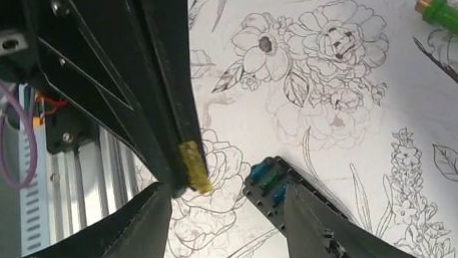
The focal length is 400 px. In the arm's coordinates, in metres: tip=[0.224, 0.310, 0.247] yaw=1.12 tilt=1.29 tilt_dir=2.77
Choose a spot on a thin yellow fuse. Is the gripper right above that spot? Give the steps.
Thin yellow fuse: pixel (199, 181)
Where the gripper would land: (217, 191)
Gap right in the image ≈ -0.006 m
Gap up in the image ≈ 0.003 m
Image right, in the arm's axes = (cos(yaw), sin(yaw)) = (cos(1.12), sin(1.12)) = (0.436, 0.900)
Image up, in the arm's axes = (-sin(yaw), cos(yaw)) = (-0.900, 0.436)
Move = gap right · image right + gap up · image up = -0.006 · (0.436, 0.900) + 0.003 · (-0.900, 0.436) = (-0.005, -0.004) m
Target = tip + move = (0.224, 0.310) + (-0.005, -0.004) = (0.219, 0.306) m
Distance to move = √((-0.005)² + (-0.004)²) = 0.006 m
Lined up (within 0.02 m)? 0.006 < 0.02, so yes
